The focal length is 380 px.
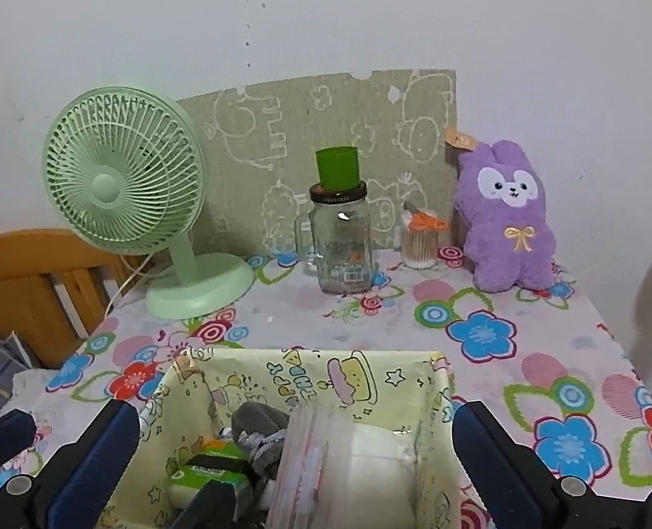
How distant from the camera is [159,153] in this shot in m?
0.359

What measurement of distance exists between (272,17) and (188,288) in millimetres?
424

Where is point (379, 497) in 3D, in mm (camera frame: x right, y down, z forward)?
(36, 144, 205)

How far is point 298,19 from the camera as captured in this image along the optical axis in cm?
47.4

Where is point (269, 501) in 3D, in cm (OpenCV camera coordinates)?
(-3.4, 15.0, 20.7)

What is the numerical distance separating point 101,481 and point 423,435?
8.25 inches

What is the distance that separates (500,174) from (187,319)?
47.6 cm

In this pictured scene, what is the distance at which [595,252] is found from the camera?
586 millimetres

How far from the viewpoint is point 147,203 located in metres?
0.386

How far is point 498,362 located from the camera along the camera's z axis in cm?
36.0

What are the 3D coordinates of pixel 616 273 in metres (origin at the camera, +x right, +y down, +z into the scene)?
(0.581, 0.004, 0.599)

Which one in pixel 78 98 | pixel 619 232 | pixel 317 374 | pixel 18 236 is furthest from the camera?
pixel 18 236

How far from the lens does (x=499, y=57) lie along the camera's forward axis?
470 mm

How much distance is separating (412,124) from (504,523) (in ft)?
1.795

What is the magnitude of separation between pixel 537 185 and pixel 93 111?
22.43 inches

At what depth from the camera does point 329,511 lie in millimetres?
178

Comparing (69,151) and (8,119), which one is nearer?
(69,151)

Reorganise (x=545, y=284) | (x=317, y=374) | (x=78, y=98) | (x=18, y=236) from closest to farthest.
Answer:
1. (x=317, y=374)
2. (x=78, y=98)
3. (x=545, y=284)
4. (x=18, y=236)

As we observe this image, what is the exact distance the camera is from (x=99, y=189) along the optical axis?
14.20 inches

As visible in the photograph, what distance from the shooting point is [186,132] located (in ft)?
1.212

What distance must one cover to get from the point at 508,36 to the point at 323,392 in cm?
55.2

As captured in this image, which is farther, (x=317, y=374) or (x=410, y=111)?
(x=410, y=111)

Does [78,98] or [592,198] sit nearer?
[78,98]
